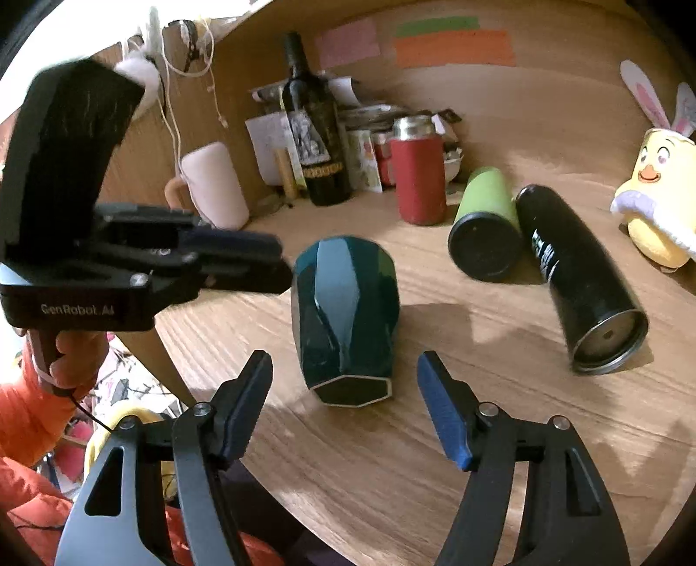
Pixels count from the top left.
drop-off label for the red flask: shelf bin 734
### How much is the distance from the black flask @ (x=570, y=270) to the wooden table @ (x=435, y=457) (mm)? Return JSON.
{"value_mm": 148}

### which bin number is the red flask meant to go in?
bin 734

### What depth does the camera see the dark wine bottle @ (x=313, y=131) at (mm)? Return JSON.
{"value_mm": 343}

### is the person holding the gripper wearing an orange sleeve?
yes, the sleeve is orange.

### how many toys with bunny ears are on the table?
there's one toy with bunny ears.

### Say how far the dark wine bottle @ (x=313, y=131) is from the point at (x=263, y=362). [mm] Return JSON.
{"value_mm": 353}

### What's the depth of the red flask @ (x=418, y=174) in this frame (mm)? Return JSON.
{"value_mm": 271}

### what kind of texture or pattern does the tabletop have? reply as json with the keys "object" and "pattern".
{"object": "tabletop", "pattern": "wood grain"}

